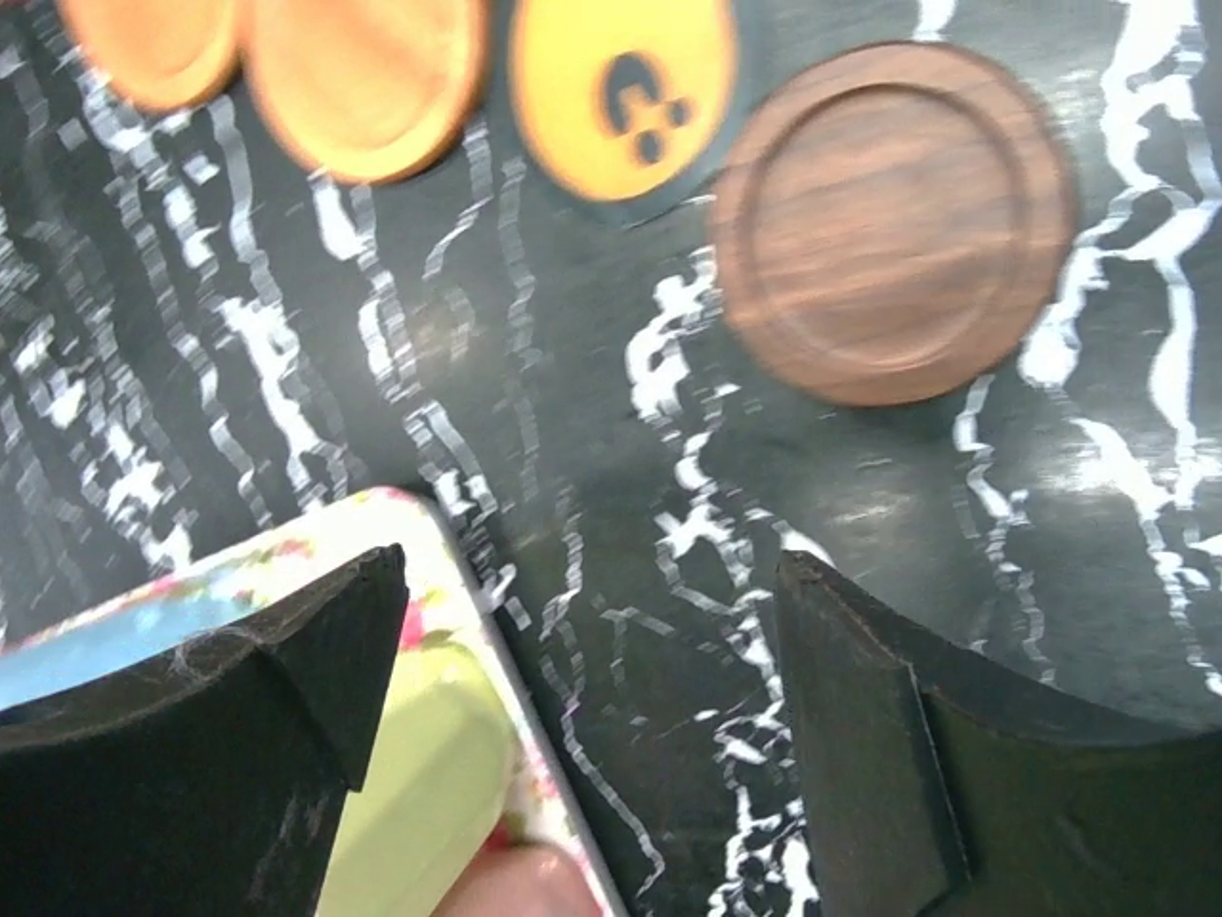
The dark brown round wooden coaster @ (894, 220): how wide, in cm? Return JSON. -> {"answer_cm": 8.8}
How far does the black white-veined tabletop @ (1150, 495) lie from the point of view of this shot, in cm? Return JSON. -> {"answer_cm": 20.6}
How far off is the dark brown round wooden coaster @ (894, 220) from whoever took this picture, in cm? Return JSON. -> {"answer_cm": 20.9}
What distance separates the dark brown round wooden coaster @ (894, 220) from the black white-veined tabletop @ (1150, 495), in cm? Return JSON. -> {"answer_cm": 9.4}
